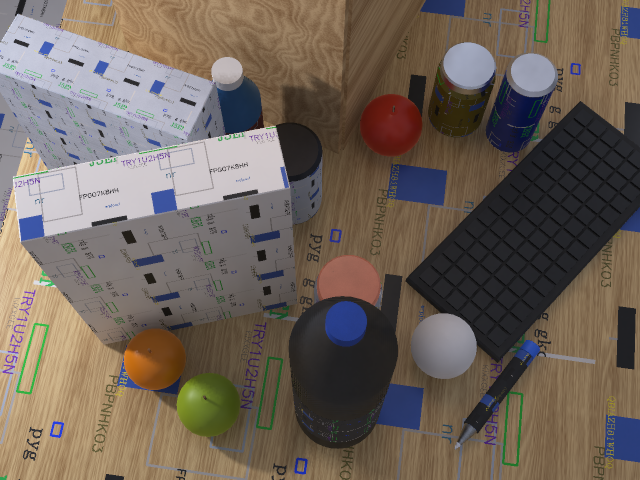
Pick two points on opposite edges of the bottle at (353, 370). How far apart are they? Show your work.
Real size ~ 8.4 cm
Opposite edges: (291, 377), (395, 366)
Size in pixels = sqrt((395 - 291)**2 + (377 - 366)**2) = 105 px
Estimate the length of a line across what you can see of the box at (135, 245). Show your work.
Real size ~ 20.8 cm
Opposite edges: (38, 264), (291, 215)
Size in pixels = sqrt((291 - 38)**2 + (264 - 215)**2) = 258 px
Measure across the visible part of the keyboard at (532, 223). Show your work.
Real size ~ 13.0 cm
Opposite edges: (494, 188), (582, 269)
Size in pixels = sqrt((582 - 494)**2 + (269 - 188)**2) = 120 px
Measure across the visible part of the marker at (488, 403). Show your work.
Real size ~ 13.7 cm
Opposite edges: (455, 448), (534, 343)
Size in pixels = sqrt((534 - 455)**2 + (448 - 343)**2) = 131 px
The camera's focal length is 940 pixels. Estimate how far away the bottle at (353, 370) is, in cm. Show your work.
Depth = focal length * real size / size in pixels = 940 * 8.4 / 105 = 75.2 cm
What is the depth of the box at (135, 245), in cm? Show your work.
Depth = focal length * real size / size in pixels = 940 * 20.8 / 258 = 75.8 cm
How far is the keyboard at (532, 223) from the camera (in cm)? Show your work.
Depth = focal length * real size / size in pixels = 940 * 13.0 / 120 = 101.8 cm
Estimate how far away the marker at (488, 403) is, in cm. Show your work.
Depth = focal length * real size / size in pixels = 940 * 13.7 / 131 = 98.3 cm
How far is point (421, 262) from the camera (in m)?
1.030
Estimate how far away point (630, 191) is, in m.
1.043
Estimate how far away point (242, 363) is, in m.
0.988
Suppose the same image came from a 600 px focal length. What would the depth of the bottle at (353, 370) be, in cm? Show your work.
Depth = focal length * real size / size in pixels = 600 * 8.4 / 105 = 48.0 cm
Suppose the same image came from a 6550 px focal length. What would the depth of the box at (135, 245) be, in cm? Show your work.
Depth = focal length * real size / size in pixels = 6550 * 20.8 / 258 = 528.1 cm
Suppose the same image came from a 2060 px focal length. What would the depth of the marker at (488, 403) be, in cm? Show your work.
Depth = focal length * real size / size in pixels = 2060 * 13.7 / 131 = 215.4 cm
